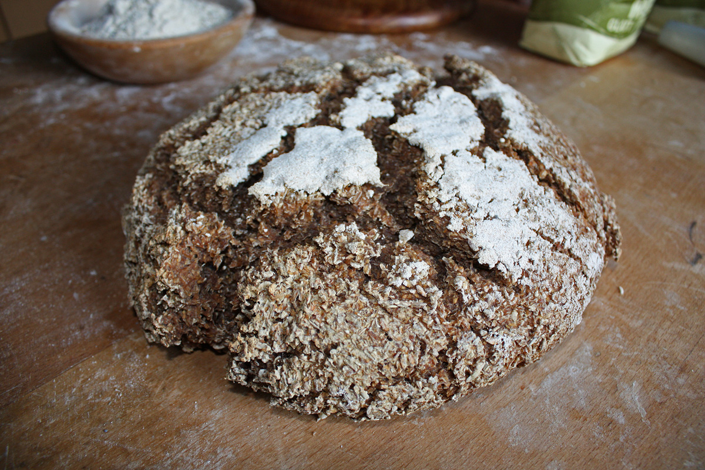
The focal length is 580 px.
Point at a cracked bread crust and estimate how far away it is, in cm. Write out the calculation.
Position in the image: (366, 234)
Edges: (127, 237), (617, 230)
Size in the image = √((617 − 127)² + (237 − 230)²) = 490 px
Actual size ≈ 24.0 cm
Depth = focal length × actual size ÷ size in the image = 580 × 24.0 ÷ 490 = 28.4 cm
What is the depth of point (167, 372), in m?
0.30
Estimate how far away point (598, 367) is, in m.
0.30
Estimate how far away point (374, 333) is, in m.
0.26
